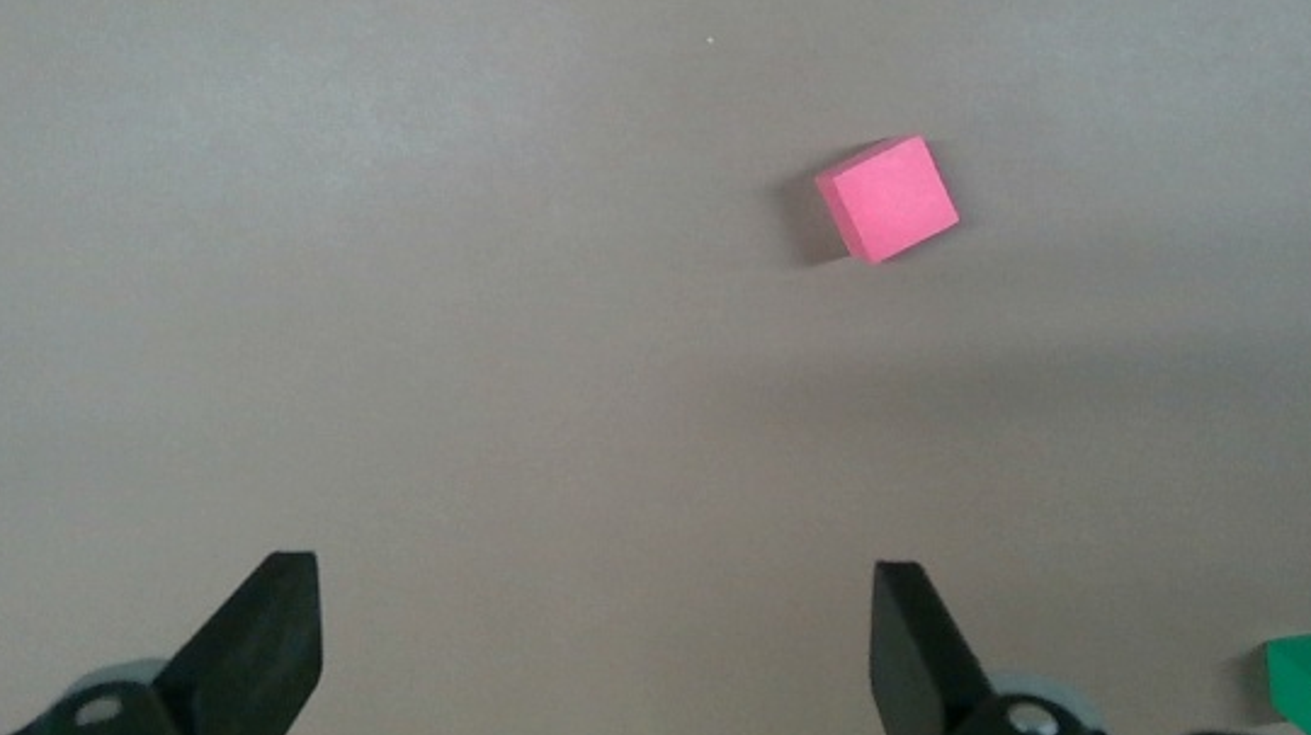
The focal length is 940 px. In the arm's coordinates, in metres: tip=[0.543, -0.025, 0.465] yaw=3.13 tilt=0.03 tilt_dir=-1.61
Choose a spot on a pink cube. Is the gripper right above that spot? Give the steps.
Pink cube: pixel (887, 197)
Spot straight below the gripper: (641, 311)
Error right in the image ≈ 0.150 m
Error up in the image ≈ 0.074 m
Image right, in the arm's axes = (cos(yaw), sin(yaw)) = (cos(3.13), sin(3.13)) = (-1.000, 0.012)
Image up, in the arm's axes = (-sin(yaw), cos(yaw)) = (-0.012, -1.000)
Move = error right · image right + error up · image up = 0.150 · (-1.000, 0.012) + 0.074 · (-0.012, -1.000) = (-0.151, -0.072) m
Goal = tip + move = (0.543, -0.025) + (-0.151, -0.072) = (0.392, -0.097) m
Distance to move = √((-0.151)² + (-0.072)²) = 0.167 m
Lined up (within 0.02 m)? 0.167 ≥ 0.02, so no
